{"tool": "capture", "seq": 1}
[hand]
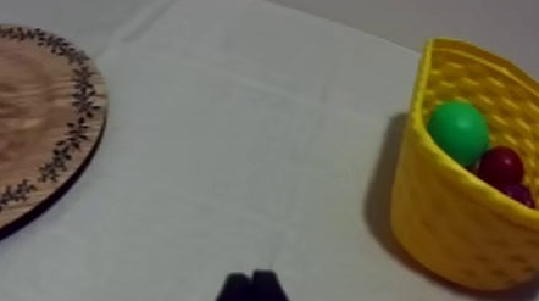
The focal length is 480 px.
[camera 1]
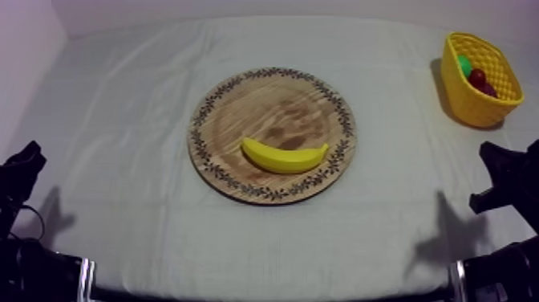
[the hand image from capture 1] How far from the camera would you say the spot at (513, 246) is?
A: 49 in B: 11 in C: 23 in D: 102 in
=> B
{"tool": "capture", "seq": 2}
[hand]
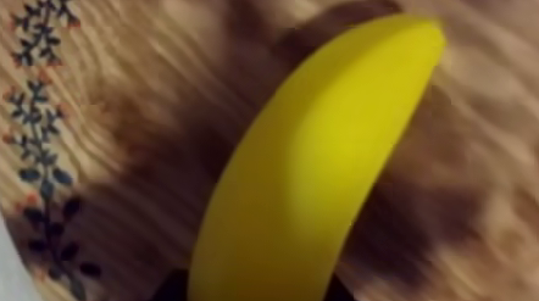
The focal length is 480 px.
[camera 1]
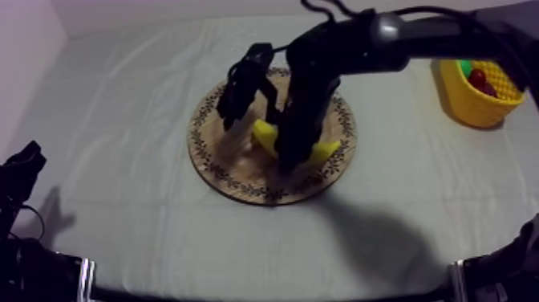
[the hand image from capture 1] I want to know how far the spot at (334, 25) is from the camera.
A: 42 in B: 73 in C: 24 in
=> C
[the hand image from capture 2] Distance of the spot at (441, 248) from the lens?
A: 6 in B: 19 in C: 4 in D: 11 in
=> A
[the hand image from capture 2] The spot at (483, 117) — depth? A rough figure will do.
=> 6 in.
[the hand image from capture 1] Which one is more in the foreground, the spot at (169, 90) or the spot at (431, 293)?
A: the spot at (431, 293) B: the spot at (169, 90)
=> A
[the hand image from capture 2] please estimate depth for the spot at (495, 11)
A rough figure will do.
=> 5 in.
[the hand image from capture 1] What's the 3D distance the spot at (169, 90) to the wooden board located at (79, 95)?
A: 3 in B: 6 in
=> A
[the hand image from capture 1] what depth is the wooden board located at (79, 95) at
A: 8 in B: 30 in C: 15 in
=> C
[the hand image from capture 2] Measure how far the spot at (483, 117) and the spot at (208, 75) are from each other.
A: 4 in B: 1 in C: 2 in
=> A
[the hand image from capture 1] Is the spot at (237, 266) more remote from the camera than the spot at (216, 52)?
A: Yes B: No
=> B
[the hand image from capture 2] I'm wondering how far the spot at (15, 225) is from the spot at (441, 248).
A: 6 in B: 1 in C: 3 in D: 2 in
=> A
